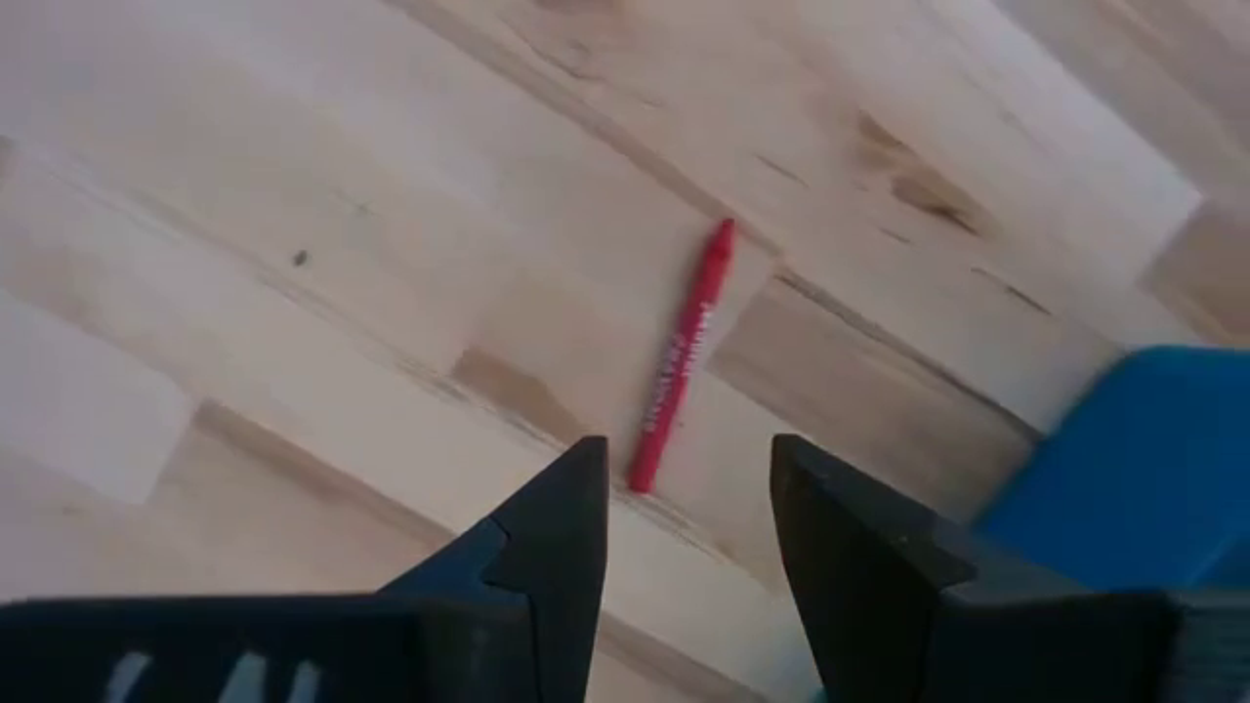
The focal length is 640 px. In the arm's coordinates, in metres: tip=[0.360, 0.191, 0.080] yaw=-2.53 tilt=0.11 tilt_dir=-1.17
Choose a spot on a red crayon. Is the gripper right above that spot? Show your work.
Red crayon: pixel (713, 266)
Going straight down, the gripper lands at: (665, 343)
Gap right in the picture ~ 0.014 m
Gap up in the picture ~ 0.023 m
Picture right, in the arm's axes = (cos(yaw), sin(yaw)) = (cos(-2.53), sin(-2.53)) = (-0.819, -0.574)
Picture up, in the arm's axes = (-sin(yaw), cos(yaw)) = (0.574, -0.819)
Move = gap right * picture right + gap up * picture up = 0.014 * (-0.819, -0.574) + 0.023 * (0.574, -0.819) = (0.002, -0.027) m
Target = tip + move = (0.360, 0.191) + (0.002, -0.027) = (0.362, 0.164) m
Distance to move = sqrt(0.002**2 + (-0.027)**2) = 0.027 m
Lined up (within 0.02 m)? 0.027 >= 0.02, so no
